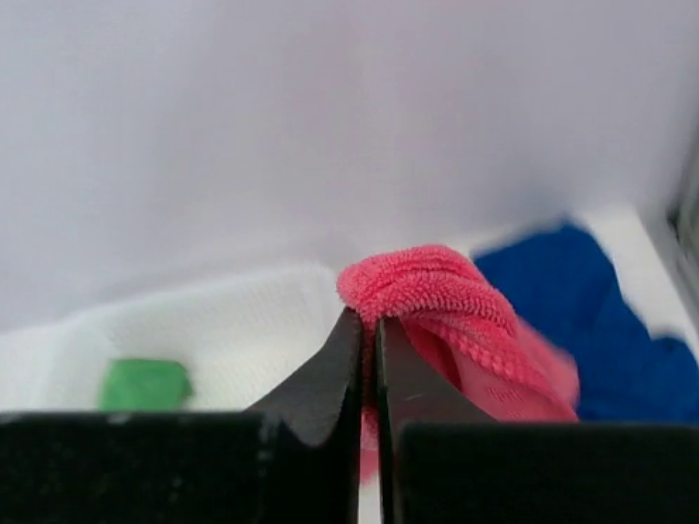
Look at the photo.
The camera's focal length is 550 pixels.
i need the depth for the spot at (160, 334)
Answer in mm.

744 mm

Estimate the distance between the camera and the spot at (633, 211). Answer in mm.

690 mm

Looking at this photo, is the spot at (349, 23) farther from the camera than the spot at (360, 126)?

No

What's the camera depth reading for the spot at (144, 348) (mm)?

742 mm

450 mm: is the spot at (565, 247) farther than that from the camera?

Yes

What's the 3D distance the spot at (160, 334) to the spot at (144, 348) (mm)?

27 mm

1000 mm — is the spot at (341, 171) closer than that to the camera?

Yes

